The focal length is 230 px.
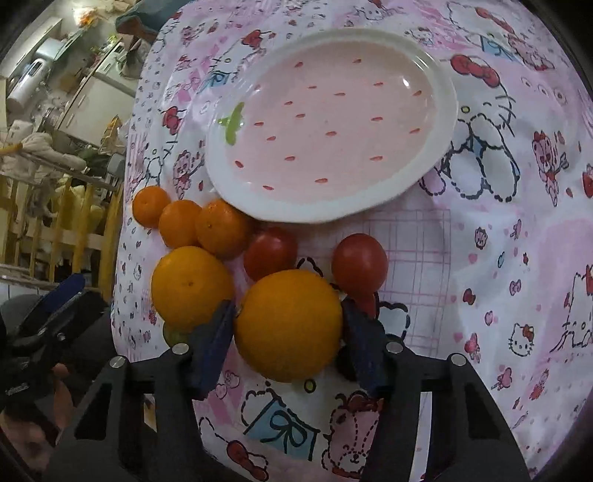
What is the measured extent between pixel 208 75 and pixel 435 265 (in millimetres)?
327

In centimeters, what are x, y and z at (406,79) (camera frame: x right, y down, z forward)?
(9.0, -12.7, 12.1)

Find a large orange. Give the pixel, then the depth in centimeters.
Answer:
[289,315], 9.6 centimeters

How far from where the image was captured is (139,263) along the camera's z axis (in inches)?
8.42

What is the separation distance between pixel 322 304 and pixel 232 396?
0.346 feet

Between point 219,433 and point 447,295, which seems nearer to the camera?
point 447,295

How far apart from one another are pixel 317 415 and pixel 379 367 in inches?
2.89

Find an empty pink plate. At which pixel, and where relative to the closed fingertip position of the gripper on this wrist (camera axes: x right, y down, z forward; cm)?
(297, 213), offset (0.4, -5.4, -0.6)

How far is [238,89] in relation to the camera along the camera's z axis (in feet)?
0.605

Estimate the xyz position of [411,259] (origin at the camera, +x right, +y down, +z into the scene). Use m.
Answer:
(0.067, 0.007, 0.111)

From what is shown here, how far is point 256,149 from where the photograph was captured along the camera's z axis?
179 mm

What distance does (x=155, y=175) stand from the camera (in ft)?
0.755

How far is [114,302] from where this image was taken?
23.0cm

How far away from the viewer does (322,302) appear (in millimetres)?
102

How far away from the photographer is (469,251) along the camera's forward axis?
9.0 cm

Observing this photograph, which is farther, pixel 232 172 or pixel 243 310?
pixel 232 172

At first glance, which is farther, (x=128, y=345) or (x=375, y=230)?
(x=128, y=345)

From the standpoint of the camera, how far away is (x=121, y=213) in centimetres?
113.1
